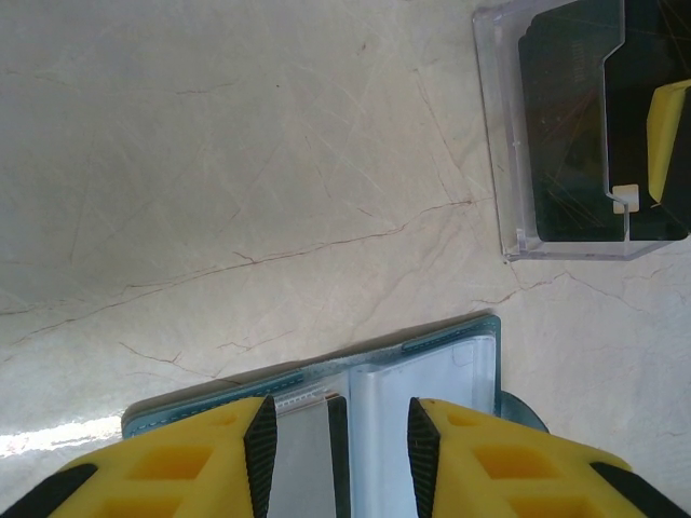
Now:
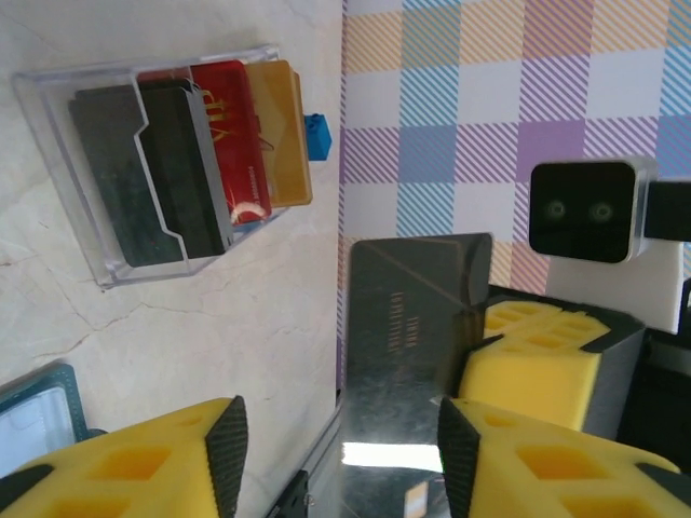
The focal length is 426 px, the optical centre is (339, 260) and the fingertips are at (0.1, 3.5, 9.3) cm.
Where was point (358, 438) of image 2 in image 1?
out of view
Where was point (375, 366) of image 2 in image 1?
out of view
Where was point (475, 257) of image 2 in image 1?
out of view
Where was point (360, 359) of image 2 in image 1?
out of view
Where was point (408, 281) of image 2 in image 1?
out of view
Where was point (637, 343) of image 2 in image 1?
out of view
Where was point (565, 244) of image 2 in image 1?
out of view
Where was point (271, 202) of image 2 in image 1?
out of view
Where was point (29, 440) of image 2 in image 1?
[462, 379]
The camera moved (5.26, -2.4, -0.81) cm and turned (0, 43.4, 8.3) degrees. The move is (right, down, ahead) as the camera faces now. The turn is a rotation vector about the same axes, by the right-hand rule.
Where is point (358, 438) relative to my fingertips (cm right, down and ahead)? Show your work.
Same point in image 1: out of view, so can't triangulate
Depth by eye ≈ 11.0 cm
Right of the camera = (x - centre x) · depth / focal length = (358 - 339) · 11.0 / 426 = 0.5 cm
Down from the camera = (y - centre y) · depth / focal length = (438 - 260) · 11.0 / 426 = 4.6 cm
Offset = (right, down, depth) - fingertips = (0.5, 4.6, 11.0) - (0.1, 3.5, 9.3) = (0.4, 1.1, 1.7) cm
If I closed now, would that point be between the fingertips? maybe
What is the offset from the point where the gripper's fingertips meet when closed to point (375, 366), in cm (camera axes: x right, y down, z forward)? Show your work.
Same point in image 1: out of view, so can't triangulate
Depth by eye ≈ 10.7 cm
Right of the camera = (x - centre x) · depth / focal length = (375 - 339) · 10.7 / 426 = 0.9 cm
Down from the camera = (y - centre y) · depth / focal length = (366 - 260) · 10.7 / 426 = 2.7 cm
Offset = (right, down, depth) - fingertips = (0.9, 2.7, 10.7) - (0.1, 3.5, 9.3) = (0.8, -0.8, 1.4) cm
If I closed now, would that point be between the fingertips? no
